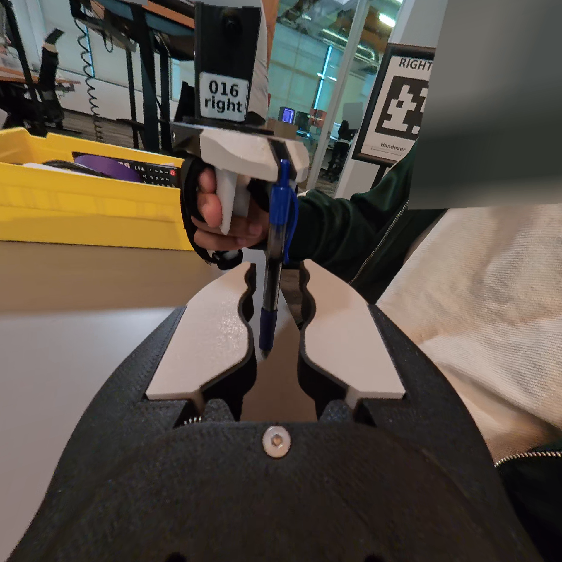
Question: How far is pixel <18, 238> from me, looking through this camera (centimeters)? Answer in a sentence.
Answer: Measured from the camera, pixel <18, 238> is 30.6 cm away.

Question: How far is pixel <30, 188> from me, looking through this camera (centimeters)? Answer in a sentence.
Answer: Measured from the camera, pixel <30, 188> is 27.3 cm away.

Question: How far is pixel <48, 402> from me, looking through this camera (centimeters)? Answer in a sentence.
Answer: Measured from the camera, pixel <48, 402> is 17.5 cm away.

Question: How far is pixel <158, 11> from me, looking through this camera (centimeters)? Answer in a sentence.
Answer: Measured from the camera, pixel <158, 11> is 111.7 cm away.

Question: How far is pixel <108, 249> from me, looking through this camera (centimeters)? Answer in a sentence.
Answer: Measured from the camera, pixel <108, 249> is 34.5 cm away.

Question: How far is pixel <26, 417> from me, looking through this camera (centimeters)? Answer in a sentence.
Answer: Measured from the camera, pixel <26, 417> is 16.4 cm away.

